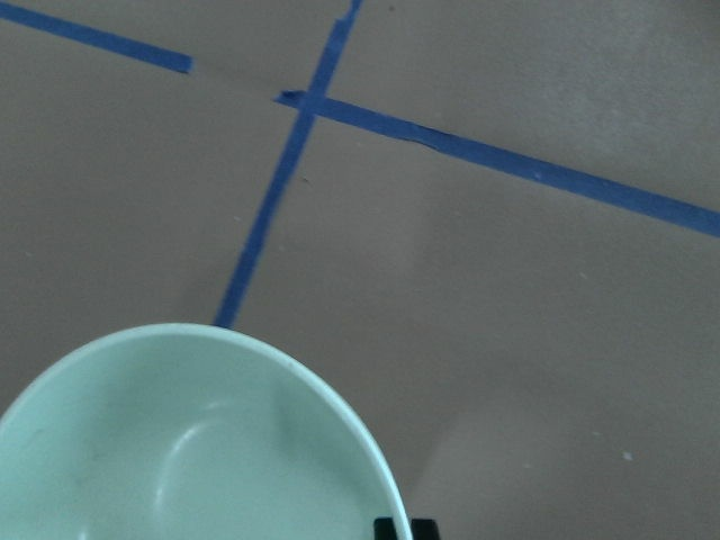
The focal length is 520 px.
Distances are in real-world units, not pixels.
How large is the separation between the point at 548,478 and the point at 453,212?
118 mm

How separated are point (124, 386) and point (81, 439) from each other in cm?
2.5

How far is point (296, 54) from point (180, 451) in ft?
0.632

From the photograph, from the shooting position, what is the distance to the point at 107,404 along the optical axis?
0.596 ft

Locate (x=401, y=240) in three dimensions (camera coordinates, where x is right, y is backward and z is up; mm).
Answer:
(18, -237, 13)

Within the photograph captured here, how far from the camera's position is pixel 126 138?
27.5cm

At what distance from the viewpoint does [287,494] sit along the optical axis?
0.649 feet

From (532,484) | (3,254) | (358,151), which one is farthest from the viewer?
(3,254)

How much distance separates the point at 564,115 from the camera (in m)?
0.231

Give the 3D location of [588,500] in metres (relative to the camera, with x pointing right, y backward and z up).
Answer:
(0.090, -0.206, -0.092)

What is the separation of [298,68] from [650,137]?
0.166 m

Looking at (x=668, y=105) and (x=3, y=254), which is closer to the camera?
(x=668, y=105)

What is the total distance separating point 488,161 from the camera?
234mm

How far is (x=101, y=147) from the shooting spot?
0.911 ft

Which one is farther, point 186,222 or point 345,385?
point 186,222

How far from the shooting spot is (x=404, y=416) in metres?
0.224

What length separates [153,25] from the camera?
28.3cm

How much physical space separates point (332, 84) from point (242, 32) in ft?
0.197

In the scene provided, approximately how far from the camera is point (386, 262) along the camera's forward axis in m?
0.237

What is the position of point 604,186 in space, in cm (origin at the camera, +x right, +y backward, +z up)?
(10.4, -22.3, 3.5)

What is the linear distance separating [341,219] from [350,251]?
1.6 centimetres

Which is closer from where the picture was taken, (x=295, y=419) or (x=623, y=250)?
(x=295, y=419)

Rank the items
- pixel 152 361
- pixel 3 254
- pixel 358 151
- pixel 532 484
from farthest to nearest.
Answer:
pixel 3 254, pixel 358 151, pixel 532 484, pixel 152 361
